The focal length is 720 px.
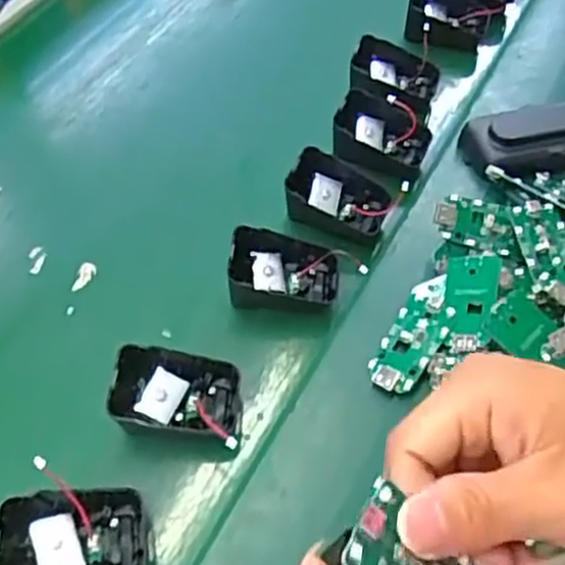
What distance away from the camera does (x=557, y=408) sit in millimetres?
252

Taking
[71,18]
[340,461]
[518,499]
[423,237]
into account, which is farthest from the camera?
[71,18]

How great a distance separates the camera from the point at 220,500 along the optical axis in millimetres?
393

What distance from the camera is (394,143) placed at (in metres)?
0.51

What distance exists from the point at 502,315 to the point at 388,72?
0.770 ft

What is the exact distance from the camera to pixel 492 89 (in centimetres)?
55.6

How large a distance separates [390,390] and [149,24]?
0.39m

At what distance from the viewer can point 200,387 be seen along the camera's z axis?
417 mm

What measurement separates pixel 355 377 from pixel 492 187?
0.17 metres

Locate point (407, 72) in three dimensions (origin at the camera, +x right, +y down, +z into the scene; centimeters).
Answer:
(10.0, -16.7, 55.3)

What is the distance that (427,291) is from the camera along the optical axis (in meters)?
0.44

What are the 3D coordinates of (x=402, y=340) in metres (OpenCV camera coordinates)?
(0.071, 0.033, 0.428)

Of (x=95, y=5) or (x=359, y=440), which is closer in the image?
(x=359, y=440)

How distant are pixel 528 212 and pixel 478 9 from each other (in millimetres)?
231

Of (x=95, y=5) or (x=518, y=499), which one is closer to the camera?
(x=518, y=499)

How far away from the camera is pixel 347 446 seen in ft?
1.34

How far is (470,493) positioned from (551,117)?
1.122 ft

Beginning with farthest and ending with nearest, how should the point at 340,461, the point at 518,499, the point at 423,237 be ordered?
the point at 423,237
the point at 340,461
the point at 518,499

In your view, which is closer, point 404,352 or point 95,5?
point 404,352

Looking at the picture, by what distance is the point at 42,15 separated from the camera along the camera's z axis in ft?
2.25

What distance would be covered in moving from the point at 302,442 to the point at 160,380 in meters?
0.09

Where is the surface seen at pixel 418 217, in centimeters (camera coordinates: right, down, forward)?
(9.2, -4.4, 47.7)

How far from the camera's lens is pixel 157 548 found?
0.39 meters
